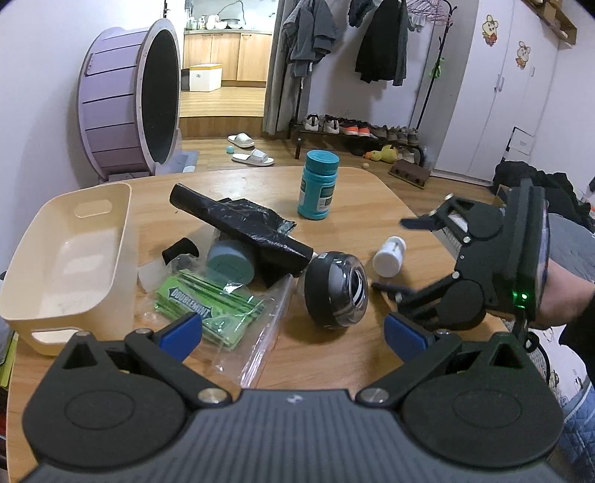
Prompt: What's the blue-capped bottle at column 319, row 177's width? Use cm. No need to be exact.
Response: Roughly 5 cm.

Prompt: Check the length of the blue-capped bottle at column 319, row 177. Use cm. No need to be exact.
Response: Roughly 10 cm.

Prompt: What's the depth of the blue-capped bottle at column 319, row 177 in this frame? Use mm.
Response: Roughly 351 mm.

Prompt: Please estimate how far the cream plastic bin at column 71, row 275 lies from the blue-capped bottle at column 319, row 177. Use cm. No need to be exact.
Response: Roughly 34 cm.

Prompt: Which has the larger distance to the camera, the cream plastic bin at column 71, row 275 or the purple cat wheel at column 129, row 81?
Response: The purple cat wheel.

